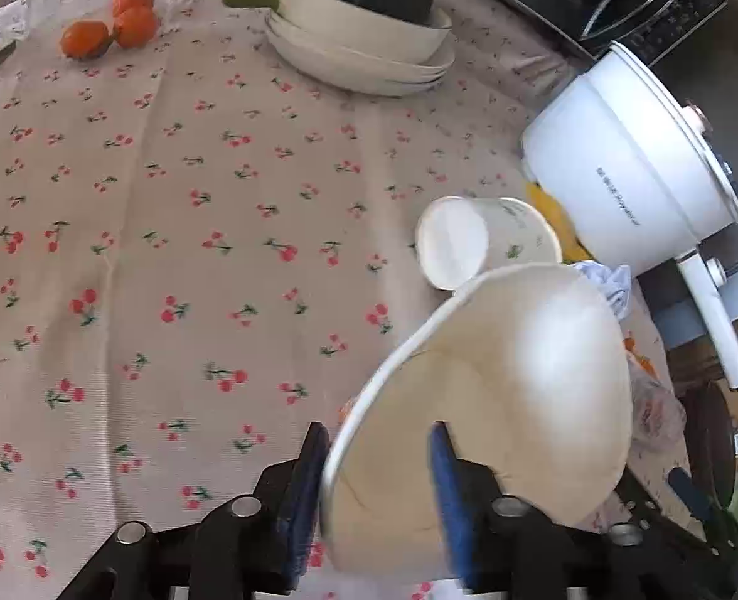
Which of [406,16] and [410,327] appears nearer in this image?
[410,327]

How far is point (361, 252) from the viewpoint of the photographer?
226mm

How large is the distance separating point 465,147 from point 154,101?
0.26 meters

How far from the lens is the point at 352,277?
215mm

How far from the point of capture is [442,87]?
366 millimetres

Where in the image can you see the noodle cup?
(481,425)

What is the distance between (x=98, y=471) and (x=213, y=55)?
29.3cm

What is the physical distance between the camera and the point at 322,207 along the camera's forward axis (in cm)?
22.7

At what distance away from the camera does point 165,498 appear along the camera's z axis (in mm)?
126

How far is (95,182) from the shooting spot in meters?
0.17

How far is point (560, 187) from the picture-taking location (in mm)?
327

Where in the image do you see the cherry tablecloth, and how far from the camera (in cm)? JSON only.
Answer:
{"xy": [130, 243], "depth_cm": 16.5}

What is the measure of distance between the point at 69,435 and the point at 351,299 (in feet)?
0.51

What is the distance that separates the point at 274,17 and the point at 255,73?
5.5 centimetres

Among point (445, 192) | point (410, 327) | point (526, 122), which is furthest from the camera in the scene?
point (526, 122)

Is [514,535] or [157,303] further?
[157,303]

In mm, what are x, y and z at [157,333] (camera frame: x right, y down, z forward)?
(-95, 13, 155)

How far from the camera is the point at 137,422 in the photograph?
0.14 meters

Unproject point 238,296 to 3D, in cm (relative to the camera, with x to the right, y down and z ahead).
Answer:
(-6.3, -0.3, 18.0)
